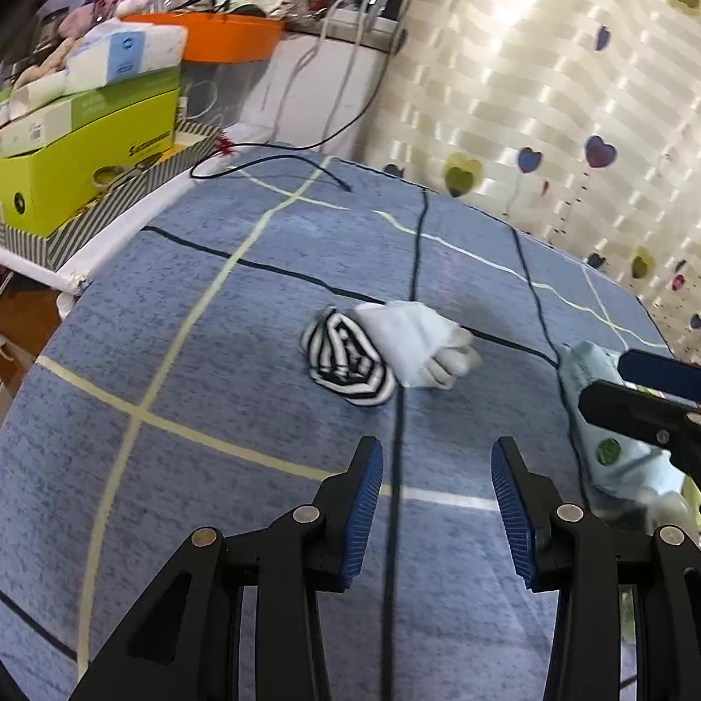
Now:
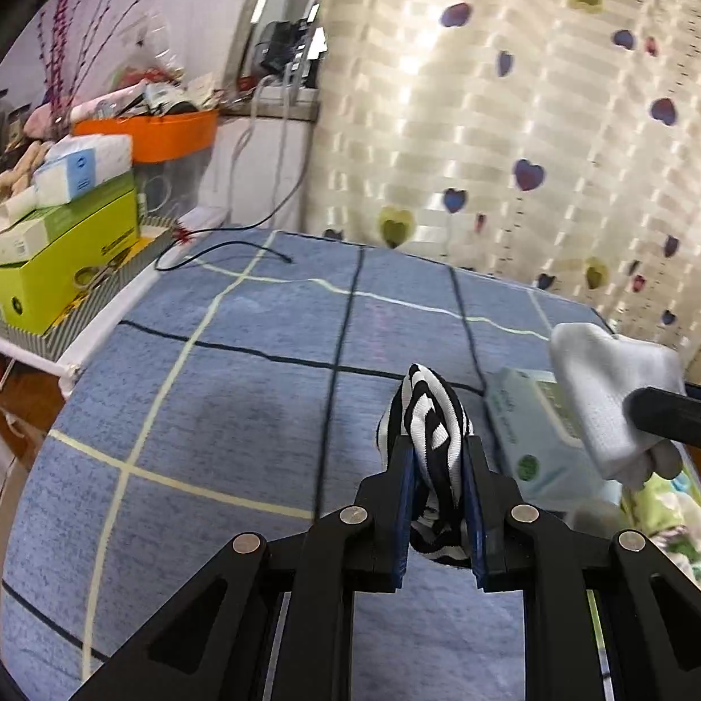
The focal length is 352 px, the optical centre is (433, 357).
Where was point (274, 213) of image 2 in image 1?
[326, 141]
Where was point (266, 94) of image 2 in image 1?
[339, 16]
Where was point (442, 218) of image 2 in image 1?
[512, 176]
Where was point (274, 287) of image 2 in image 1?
[333, 212]
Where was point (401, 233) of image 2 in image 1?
[466, 183]
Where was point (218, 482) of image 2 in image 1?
[266, 440]
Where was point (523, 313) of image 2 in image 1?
[579, 289]
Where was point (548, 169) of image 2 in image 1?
[620, 151]
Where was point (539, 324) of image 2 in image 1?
[594, 303]
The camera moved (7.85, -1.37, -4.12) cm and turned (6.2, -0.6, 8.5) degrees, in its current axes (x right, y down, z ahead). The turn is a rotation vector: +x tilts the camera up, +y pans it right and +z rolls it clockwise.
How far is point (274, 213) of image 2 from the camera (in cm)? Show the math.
In image 1: (326, 141)
Lens distortion: too large to triangulate
Depth ≈ 60.9 cm
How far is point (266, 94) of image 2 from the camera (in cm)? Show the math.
In image 1: (339, 16)
Lens distortion: too large to triangulate
Depth ≈ 47.9 cm
